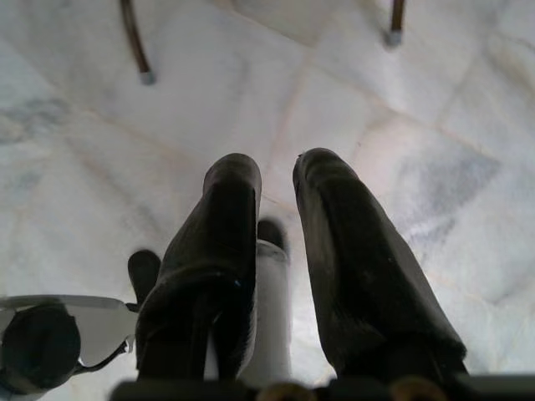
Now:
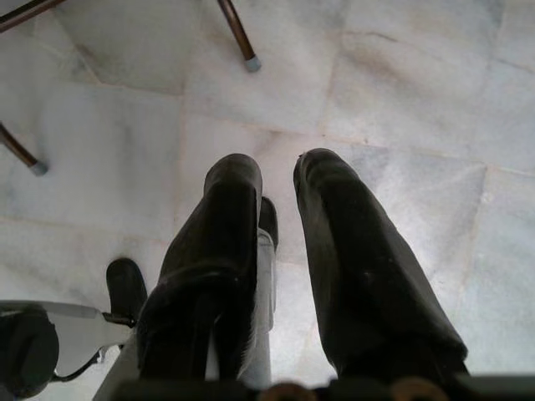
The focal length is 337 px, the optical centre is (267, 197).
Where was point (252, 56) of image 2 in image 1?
[399, 28]
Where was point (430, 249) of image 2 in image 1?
[509, 273]
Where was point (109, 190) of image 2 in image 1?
[210, 120]
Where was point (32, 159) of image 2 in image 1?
[146, 66]
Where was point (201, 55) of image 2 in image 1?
[343, 13]
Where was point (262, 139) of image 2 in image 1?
[378, 115]
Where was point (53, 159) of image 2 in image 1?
[162, 73]
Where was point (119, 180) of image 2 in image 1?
[223, 113]
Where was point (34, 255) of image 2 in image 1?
[115, 162]
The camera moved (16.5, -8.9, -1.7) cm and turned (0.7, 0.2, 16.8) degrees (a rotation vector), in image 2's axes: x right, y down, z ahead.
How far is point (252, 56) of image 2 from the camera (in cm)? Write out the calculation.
Match in image 1: (399, 28)
Lens distortion: small
Corrected for the turn = (399, 28) rotated by (-0.7, -0.2, -16.8) degrees = (343, 3)
Parallax in x = 343 - 252 = 91 px
Pixels from centre = 343 - 267 = 76 px
Depth = (focal length · move right - pixels from centre · move ahead) / parallax = (337 · 16.5 - 76 · (-1.7)) / 91 = (5560.5 - (-129.2)) / 91 = 5689.7 / 91 = 62.5 cm
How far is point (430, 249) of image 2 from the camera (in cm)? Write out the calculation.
Match in image 1: (509, 273)
Lens distortion: small
Corrected for the turn = (509, 273) rotated by (-0.7, -0.2, -16.8) degrees = (520, 204)
Parallax in x = 520 - 430 = 90 px
Pixels from centre = 520 - 267 = 253 px
Depth = (focal length · move right - pixels from centre · move ahead) / parallax = (337 · 16.5 - 253 · (-1.7)) / 90 = (5560.5 - (-430.1)) / 90 = 5990.6 / 90 = 66.6 cm
